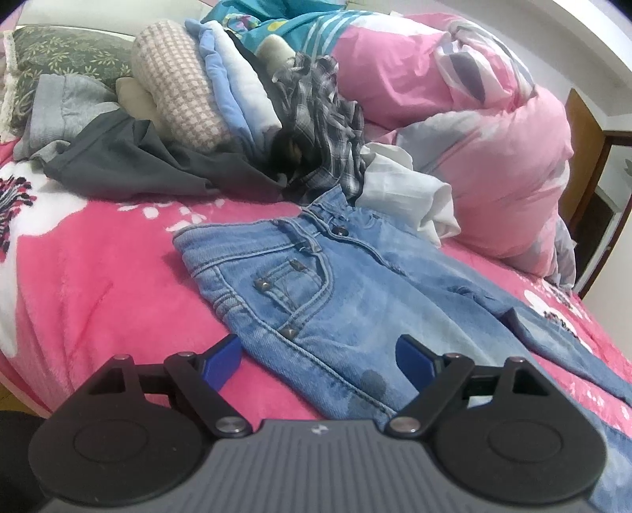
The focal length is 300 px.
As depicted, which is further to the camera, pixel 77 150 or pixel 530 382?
pixel 77 150

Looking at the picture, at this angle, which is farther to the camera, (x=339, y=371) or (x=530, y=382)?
(x=339, y=371)

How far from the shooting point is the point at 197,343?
14.3cm

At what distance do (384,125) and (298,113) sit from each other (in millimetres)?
291

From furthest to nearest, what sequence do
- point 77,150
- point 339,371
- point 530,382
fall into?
point 77,150
point 339,371
point 530,382

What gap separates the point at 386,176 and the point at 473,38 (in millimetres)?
460

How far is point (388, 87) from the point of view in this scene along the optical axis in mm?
497

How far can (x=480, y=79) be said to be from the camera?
438mm

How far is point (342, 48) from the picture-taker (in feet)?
1.597

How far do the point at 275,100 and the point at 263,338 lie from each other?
0.312m

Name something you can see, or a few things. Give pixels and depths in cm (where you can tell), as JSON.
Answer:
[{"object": "white cloth", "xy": [407, 190], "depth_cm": 45.8}, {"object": "floral pillow", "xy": [59, 59]}, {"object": "plaid shirt", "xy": [324, 130], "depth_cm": 37.0}, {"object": "pink duvet", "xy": [474, 118], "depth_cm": 46.8}, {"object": "dark grey garment", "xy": [130, 162], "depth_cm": 22.7}]

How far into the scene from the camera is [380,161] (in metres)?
0.489

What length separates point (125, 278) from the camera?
15.4 centimetres

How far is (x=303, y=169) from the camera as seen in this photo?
1.296ft

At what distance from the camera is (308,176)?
1.245 feet

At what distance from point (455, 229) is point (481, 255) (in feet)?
0.530

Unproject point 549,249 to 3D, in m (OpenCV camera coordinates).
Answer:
(0.636, -0.053, 0.620)

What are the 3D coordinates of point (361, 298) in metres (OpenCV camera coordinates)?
(0.035, 0.023, 0.232)
